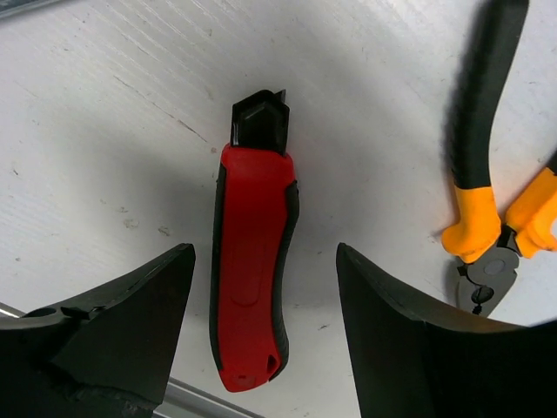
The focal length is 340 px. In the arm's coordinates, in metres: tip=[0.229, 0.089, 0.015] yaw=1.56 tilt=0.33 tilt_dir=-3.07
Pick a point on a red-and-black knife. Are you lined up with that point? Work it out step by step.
Red-and-black knife: at (256, 205)
Spot straight below the gripper: (264, 252)
Offset right in the picture: about -0.002 m
Offset up in the picture: about 0.029 m
Picture right, in the arm's axes = (cos(yaw), sin(yaw)) = (cos(1.56), sin(1.56)) = (0.011, 1.000)
Picture up, in the arm's axes = (-sin(yaw), cos(yaw)) = (-1.000, 0.011)
Move = offset right * picture right + offset up * picture up = -0.002 * (0.011, 1.000) + 0.029 * (-1.000, 0.011) = (-0.029, -0.002) m
Target = tip + move = (0.229, 0.089) + (-0.029, -0.002) = (0.200, 0.087) m
Length of the move = sqrt((-0.029)^2 + (-0.002)^2) = 0.029 m
Lined up (within 0.02 m)? 0.029 >= 0.02, so no
